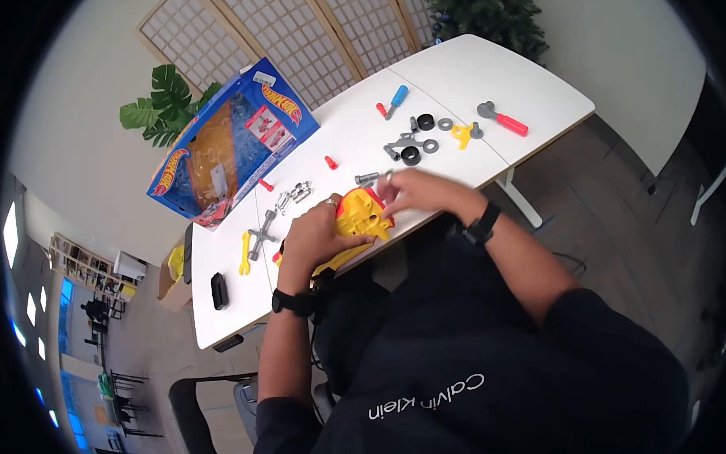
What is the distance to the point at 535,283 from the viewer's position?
0.275 m

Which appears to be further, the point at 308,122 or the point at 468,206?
the point at 308,122

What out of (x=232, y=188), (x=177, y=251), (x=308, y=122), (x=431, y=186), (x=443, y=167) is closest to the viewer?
(x=431, y=186)

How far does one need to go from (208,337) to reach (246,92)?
711 mm

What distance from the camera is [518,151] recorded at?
45.2cm

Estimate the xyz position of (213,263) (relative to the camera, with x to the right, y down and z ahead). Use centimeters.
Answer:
(-49.1, 11.7, 68.2)

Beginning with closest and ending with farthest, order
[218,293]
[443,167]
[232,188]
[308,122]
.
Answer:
1. [443,167]
2. [218,293]
3. [308,122]
4. [232,188]

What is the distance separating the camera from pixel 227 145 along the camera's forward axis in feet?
2.120

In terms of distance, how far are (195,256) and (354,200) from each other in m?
0.740

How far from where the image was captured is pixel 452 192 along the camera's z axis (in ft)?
1.138

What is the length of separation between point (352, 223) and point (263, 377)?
29.9cm

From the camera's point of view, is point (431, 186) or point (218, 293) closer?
point (431, 186)

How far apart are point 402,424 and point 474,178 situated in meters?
0.454

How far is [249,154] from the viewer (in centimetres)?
71.1

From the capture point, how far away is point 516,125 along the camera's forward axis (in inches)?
16.62

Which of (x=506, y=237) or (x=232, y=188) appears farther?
(x=232, y=188)

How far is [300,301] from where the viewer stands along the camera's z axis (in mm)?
347

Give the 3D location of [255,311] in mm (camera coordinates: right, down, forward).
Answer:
(-276, 212, 552)

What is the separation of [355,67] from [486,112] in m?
1.058

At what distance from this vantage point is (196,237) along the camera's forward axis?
0.810 meters

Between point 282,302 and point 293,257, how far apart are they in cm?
7.1

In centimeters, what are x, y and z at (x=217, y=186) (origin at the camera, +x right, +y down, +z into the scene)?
(-47.6, -13.2, 68.8)

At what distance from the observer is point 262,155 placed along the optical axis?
2.484ft
